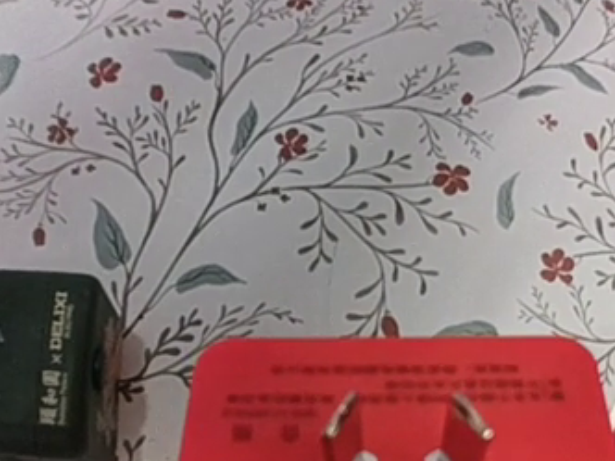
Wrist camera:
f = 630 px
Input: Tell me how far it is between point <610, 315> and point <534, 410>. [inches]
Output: 8.4 in
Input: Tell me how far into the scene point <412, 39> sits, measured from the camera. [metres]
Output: 0.313 m
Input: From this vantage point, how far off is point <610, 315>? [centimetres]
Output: 26.4 cm
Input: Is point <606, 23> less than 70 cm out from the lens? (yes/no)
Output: Yes
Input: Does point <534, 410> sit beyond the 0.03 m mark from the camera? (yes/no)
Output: Yes
